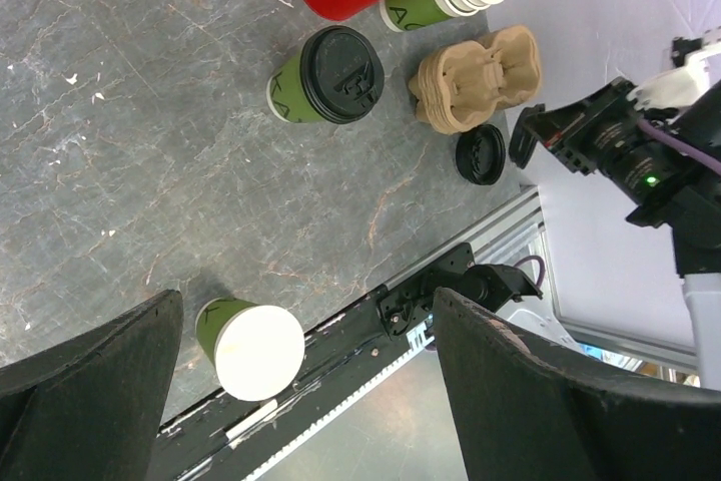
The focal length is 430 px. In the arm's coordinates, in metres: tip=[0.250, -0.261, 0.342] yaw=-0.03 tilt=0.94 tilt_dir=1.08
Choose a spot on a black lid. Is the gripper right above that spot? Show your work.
Black lid: at (340, 62)
Where the gripper would land: (135, 240)
Gap right in the picture ≈ 0.166 m
Gap up in the picture ≈ 0.166 m
Picture right, in the arm's axes = (cos(yaw), sin(yaw)) = (cos(-0.03), sin(-0.03)) = (1.000, -0.030)
Picture up, in the arm's axes = (-sin(yaw), cos(yaw)) = (0.030, 1.000)
Move = gap right × picture right + gap up × picture up = 0.166 × (1.000, -0.030) + 0.166 × (0.030, 1.000) = (0.171, 0.161) m
Goal = tip + move = (0.250, -0.261) + (0.171, 0.161) = (0.421, -0.100) m
Distance to move = √(0.171² + 0.161²) = 0.235 m
Lined up (within 0.02 m)? 0.235 ≥ 0.02, so no
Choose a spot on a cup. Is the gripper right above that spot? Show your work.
Cup: at (249, 335)
Where the gripper would land: (135, 240)
Gap right in the picture ≈ 0.075 m
Gap up in the picture ≈ -0.082 m
Picture right, in the arm's axes = (cos(yaw), sin(yaw)) = (cos(-0.03), sin(-0.03)) = (1.000, -0.030)
Picture up, in the arm's axes = (-sin(yaw), cos(yaw)) = (0.030, 1.000)
Move = gap right × picture right + gap up × picture up = 0.075 × (1.000, -0.030) + (-0.082) × (0.030, 1.000) = (0.073, -0.084) m
Goal = tip + move = (0.250, -0.261) + (0.073, -0.084) = (0.323, -0.345) m
Distance to move = √(0.073² + (-0.084)²) = 0.111 m
Lined up (within 0.02 m)? 0.111 ≥ 0.02, so no
